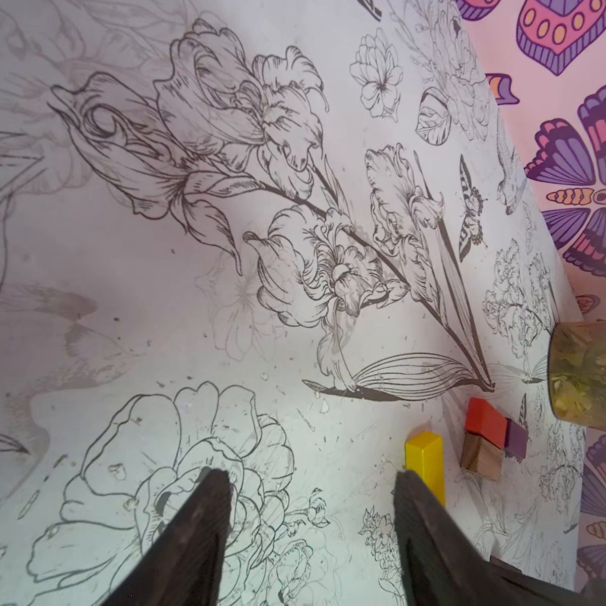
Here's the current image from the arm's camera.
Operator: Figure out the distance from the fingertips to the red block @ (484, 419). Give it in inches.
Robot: 11.0 inches.
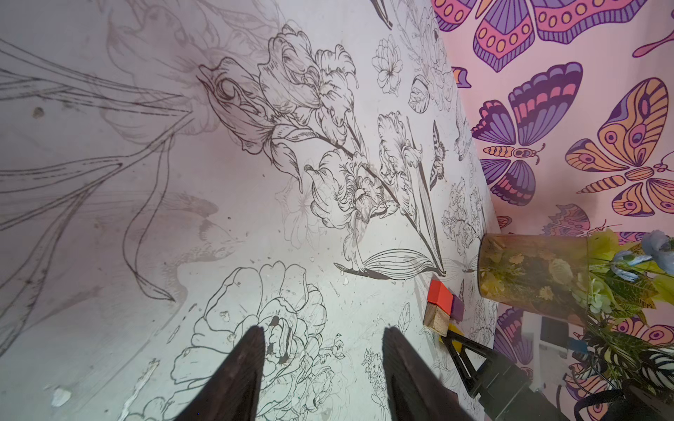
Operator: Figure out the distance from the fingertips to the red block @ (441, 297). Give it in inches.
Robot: 12.0 inches.
